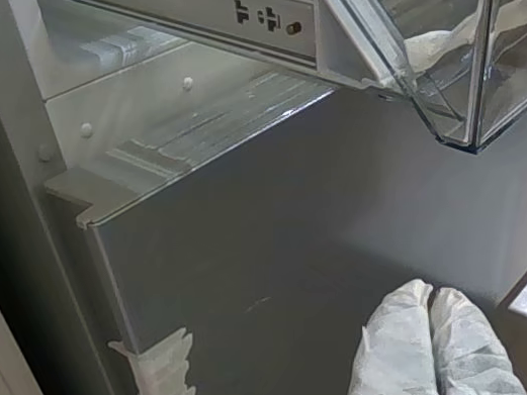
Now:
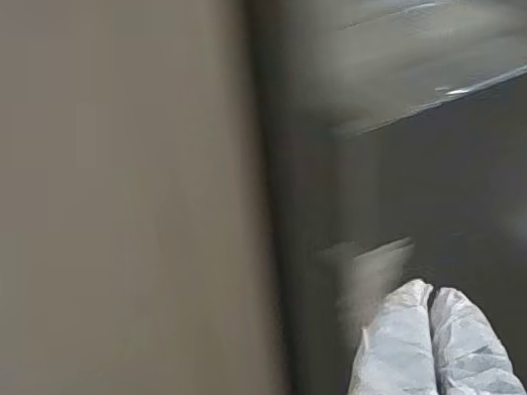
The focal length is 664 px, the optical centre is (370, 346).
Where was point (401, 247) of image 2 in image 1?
[181, 337]
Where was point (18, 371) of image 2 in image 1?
out of view
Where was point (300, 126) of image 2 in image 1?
[18, 224]
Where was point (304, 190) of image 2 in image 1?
[47, 294]
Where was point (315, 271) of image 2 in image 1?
[88, 378]
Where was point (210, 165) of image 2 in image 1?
out of view
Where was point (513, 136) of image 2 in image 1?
[294, 186]
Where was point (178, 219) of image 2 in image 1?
out of view
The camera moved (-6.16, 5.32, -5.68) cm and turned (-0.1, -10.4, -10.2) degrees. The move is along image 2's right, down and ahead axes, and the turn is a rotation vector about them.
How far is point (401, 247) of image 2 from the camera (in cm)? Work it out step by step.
Same point in image 1: (181, 337)
Lens distortion: small
Without the rotation = (181, 337) rotated by (0.1, 10.4, 10.2) degrees = (310, 314)
Shift in x = 310 - 401 = -91 px
Pixels from centre = 310 - 370 = -60 px
Depth = (focal length · move right - pixels from centre · move ahead) / shift = (664 · (-6.16) - (-60) · (-5.68)) / (-91) = (-4090.24 - 340.8) / (-91) = -4431.04 / (-91) = 48.7 cm
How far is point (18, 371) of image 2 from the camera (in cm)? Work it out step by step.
Same point in image 1: out of view, so can't triangulate
Depth by eye ≈ 41.4 cm
